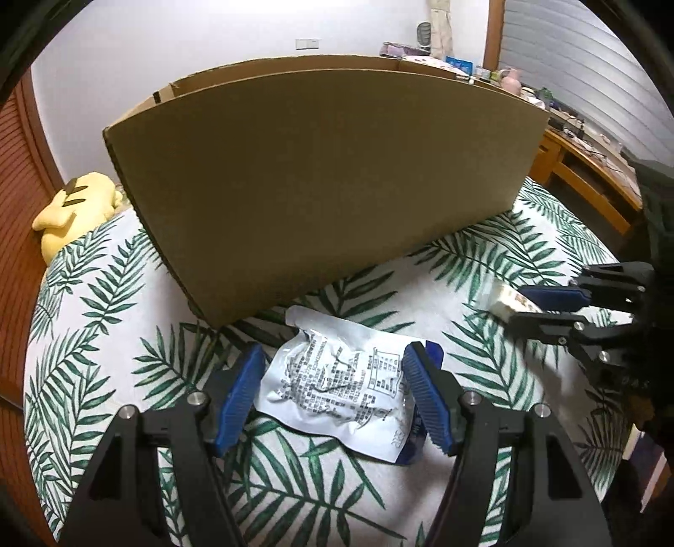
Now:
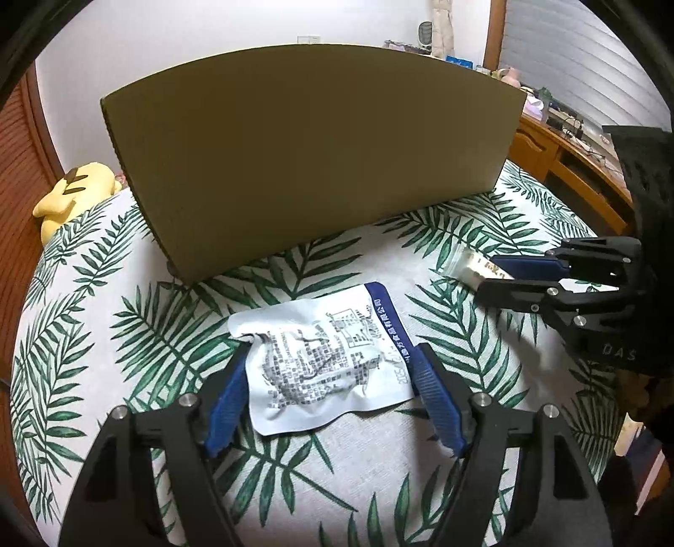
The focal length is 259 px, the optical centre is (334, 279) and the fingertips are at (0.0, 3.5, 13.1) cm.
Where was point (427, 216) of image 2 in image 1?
[455, 243]
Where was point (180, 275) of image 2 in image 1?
[204, 316]
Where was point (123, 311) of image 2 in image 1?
[144, 355]
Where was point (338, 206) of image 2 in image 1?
[364, 242]
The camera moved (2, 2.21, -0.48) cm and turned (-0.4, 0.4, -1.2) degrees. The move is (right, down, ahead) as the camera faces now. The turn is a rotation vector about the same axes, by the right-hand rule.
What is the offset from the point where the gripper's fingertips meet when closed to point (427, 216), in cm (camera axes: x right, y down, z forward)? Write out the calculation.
Same point in image 1: (455, 243)
Lens distortion: small
With the camera's turn undone = (455, 243) rotated by (0.4, -0.4, 1.2) degrees = (454, 244)
Parallax in y = 244 - 216 = 28 px
Pixels from centre = 244 - 279 = -35 px
Depth = (focal length * move down - pixels from centre * move ahead) / parallax = (259 * 2.21 - (-35) * (-0.48)) / 28 = (572.39 - 16.8) / 28 = 555.59 / 28 = 19.8 cm
Right of the camera ~ 7.6 cm
Down from the camera ~ -5.2 cm
Offset = (right, down, depth) - fingertips = (7.6, -5.2, 19.8) - (0.0, 3.5, 13.1) = (7.6, -8.7, 6.7) cm
Between the fingers? no
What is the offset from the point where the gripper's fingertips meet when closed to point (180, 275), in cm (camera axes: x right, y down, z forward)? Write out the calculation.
Same point in image 1: (204, 316)
Lens distortion: too large to triangulate
Depth ~ 13.1 cm
Right of the camera ~ -9.0 cm
Down from the camera ~ -0.2 cm
Offset = (right, down, depth) - fingertips = (-9.0, -0.2, 13.1) - (0.0, 3.5, 13.1) = (-9.0, -3.7, 0.0) cm
Between the fingers? no
